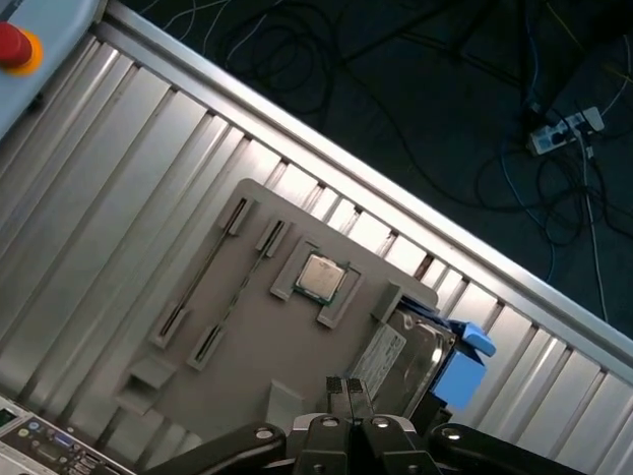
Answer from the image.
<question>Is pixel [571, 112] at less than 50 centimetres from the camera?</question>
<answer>No.</answer>
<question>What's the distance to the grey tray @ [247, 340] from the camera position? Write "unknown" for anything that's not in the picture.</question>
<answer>35.1 centimetres.</answer>
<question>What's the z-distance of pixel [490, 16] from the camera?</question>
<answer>122.4 centimetres.</answer>
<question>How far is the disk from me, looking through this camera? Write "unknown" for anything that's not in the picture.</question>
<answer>25.8 centimetres.</answer>
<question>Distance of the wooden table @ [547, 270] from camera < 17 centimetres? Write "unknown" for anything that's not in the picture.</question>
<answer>unknown</answer>
